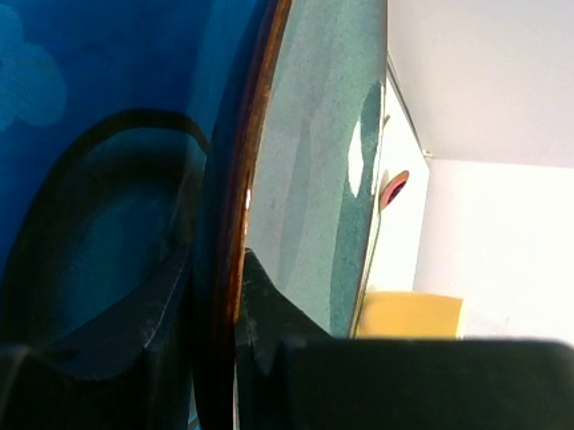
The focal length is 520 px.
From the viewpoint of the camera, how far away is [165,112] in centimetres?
20.6

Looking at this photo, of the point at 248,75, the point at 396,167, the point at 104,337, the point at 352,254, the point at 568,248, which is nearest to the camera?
the point at 104,337

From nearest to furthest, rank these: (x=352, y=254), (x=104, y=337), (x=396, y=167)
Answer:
1. (x=104, y=337)
2. (x=352, y=254)
3. (x=396, y=167)

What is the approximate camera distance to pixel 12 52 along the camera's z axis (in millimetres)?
138

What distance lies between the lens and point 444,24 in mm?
505

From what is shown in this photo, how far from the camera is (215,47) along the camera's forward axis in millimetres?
234

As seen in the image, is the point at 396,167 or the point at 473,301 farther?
the point at 473,301

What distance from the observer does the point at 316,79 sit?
205 millimetres

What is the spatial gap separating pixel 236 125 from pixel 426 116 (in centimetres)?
70.2

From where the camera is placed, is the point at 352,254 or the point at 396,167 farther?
the point at 396,167

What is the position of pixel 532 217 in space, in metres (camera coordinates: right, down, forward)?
(0.410, 0.004, 0.916)

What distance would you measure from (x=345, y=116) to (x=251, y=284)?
151mm

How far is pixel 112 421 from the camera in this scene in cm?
5.1

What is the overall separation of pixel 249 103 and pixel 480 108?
66.2cm

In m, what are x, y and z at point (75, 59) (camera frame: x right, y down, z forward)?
(-0.068, -0.050, 0.159)

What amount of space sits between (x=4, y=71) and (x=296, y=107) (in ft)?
0.332

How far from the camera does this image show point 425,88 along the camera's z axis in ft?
2.172

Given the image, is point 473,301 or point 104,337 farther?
point 473,301

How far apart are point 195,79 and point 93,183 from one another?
0.074 m

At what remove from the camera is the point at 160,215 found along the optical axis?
0.693 ft

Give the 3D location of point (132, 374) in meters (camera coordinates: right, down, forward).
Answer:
(-0.018, 0.019, 0.060)

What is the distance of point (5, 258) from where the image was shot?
0.472ft

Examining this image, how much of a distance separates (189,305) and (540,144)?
0.798 meters
